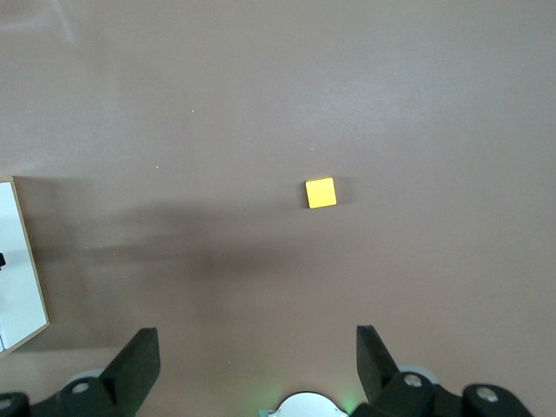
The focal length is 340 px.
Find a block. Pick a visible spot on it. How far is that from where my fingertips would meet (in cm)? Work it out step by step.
Where the fingertips would meet: at (258, 332), depth ≈ 16.4 cm
Block: at (321, 193), depth ≈ 62.6 cm
Ahead = object depth − fingertip depth = 62.6 − 16.4 = 46.2 cm
Right of the fingertips ≈ 8.8 cm
Down from the fingertips ≈ -9.1 cm
Straight-line distance = √(ahead² + right² + down²) = √(46.2² + 8.8² + (-9.1)²) = 47.9 cm
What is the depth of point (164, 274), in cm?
72.6
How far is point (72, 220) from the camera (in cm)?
72.5
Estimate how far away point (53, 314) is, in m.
0.77
